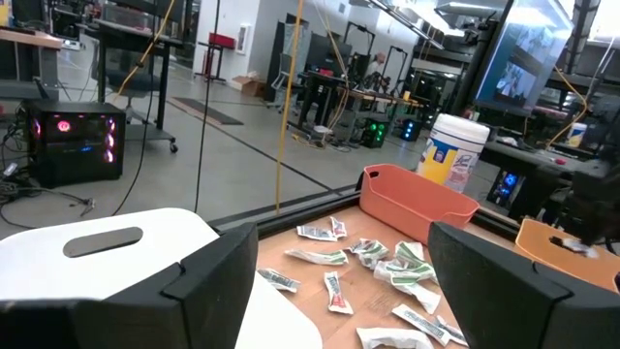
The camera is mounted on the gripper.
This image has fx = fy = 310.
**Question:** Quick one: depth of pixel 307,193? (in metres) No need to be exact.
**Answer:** about 2.6 meters

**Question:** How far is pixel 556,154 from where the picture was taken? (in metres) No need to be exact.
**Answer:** about 1.1 meters

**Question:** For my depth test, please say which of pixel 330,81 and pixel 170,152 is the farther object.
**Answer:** pixel 330,81

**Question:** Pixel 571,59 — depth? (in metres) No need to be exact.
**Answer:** about 2.7 meters

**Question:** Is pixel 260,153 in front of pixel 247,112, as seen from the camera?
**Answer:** yes

